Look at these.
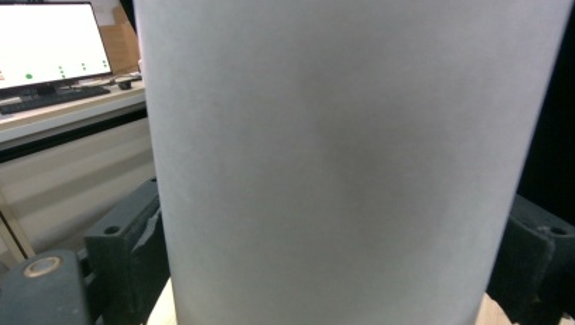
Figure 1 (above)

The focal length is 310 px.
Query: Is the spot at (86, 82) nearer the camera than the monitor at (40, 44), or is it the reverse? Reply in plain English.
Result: Of the spot at (86, 82) and the monitor at (40, 44), nearest the camera position is the monitor at (40, 44).
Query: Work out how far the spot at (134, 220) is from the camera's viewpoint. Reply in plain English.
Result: In camera coordinates, the spot at (134, 220) has a depth of 0.07 metres.
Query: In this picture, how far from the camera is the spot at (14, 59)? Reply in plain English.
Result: From where the picture was taken, the spot at (14, 59) is about 1.30 metres away.
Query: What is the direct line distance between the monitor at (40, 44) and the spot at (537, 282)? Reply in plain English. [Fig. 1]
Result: The spot at (537, 282) lies at a distance from the monitor at (40, 44) of about 1.82 metres.
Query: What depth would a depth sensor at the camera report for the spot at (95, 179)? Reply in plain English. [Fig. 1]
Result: The estimated depth of the spot at (95, 179) from the camera is 1.44 metres.
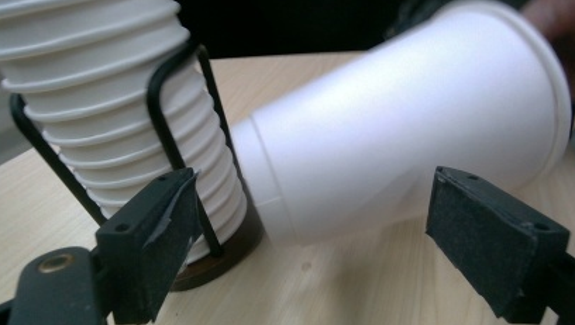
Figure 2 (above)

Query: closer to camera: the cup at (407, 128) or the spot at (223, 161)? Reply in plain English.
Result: Weighing the cup at (407, 128) against the spot at (223, 161) for camera distance, the nearer is the cup at (407, 128).
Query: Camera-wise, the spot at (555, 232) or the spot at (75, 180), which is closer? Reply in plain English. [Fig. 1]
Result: When the spot at (555, 232) and the spot at (75, 180) are compared by distance to the camera, the closer is the spot at (555, 232).
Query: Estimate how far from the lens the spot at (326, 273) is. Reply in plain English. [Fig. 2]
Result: The spot at (326, 273) is at a depth of 0.18 metres.
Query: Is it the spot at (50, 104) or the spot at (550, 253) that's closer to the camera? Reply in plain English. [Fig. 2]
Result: The spot at (50, 104) and the spot at (550, 253) differ in depth, and the closer of them is the spot at (550, 253).
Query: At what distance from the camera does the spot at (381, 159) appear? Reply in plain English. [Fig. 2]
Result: The range from the camera to the spot at (381, 159) is 0.12 metres.
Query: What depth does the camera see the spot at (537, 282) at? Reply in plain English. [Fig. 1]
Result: The camera sees the spot at (537, 282) at a depth of 0.07 metres.
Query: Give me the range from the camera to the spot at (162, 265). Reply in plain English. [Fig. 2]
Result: The picture puts the spot at (162, 265) at a depth of 0.07 metres.
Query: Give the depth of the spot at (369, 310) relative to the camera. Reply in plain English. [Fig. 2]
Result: The distance between the lens and the spot at (369, 310) is 0.16 metres.
